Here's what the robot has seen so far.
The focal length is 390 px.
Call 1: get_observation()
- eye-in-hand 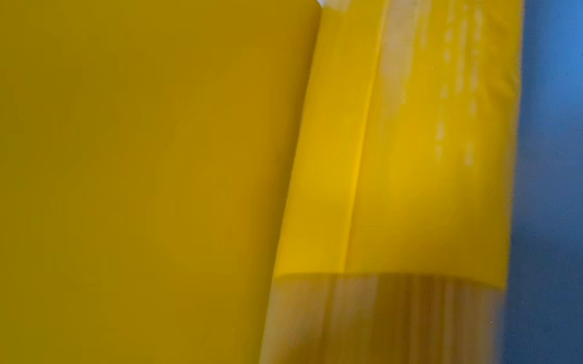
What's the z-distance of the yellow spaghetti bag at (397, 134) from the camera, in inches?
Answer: Around 4 in
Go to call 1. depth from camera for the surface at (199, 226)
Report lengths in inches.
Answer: Around 5 in
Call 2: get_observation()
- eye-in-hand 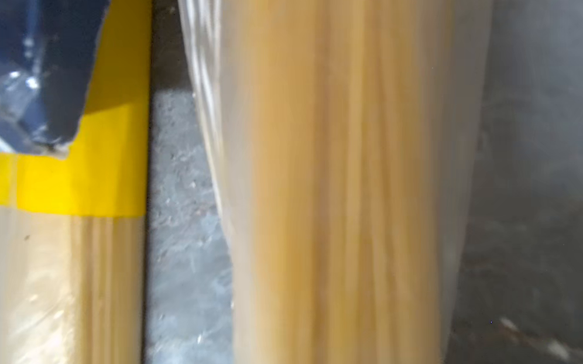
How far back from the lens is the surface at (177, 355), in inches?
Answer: Around 6 in
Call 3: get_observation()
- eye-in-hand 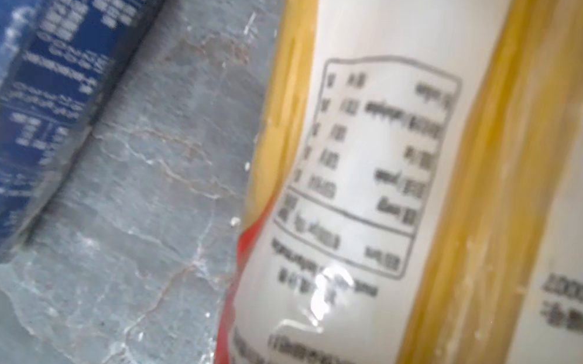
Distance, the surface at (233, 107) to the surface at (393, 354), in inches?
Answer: Around 3 in
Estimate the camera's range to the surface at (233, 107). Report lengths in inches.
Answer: Around 4 in
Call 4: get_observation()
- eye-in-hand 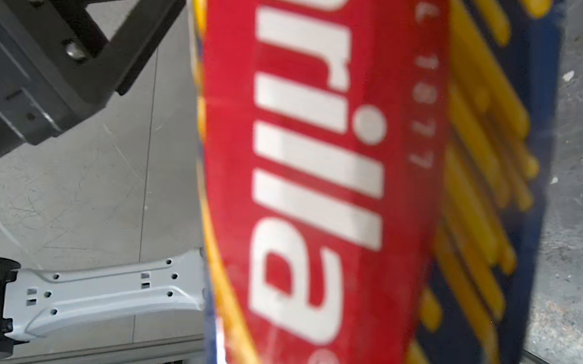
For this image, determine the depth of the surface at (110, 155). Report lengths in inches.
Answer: Around 29 in
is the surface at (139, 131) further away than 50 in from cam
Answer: No
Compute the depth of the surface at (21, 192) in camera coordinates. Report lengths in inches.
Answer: Around 27 in
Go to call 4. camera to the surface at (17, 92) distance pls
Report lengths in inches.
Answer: Around 7 in
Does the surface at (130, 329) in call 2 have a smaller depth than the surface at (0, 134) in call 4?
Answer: Yes
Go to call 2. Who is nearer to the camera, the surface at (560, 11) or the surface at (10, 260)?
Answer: The surface at (560, 11)
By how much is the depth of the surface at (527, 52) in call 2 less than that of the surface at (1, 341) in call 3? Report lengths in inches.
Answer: 2 in
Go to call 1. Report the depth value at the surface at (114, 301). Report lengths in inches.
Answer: Around 4 in
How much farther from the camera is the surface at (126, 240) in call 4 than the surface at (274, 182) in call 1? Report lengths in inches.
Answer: 24 in
